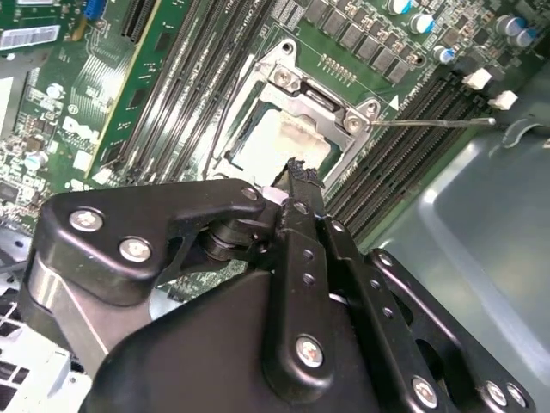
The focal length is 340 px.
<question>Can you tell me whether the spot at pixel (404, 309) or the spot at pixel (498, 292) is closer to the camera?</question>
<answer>The spot at pixel (404, 309).</answer>
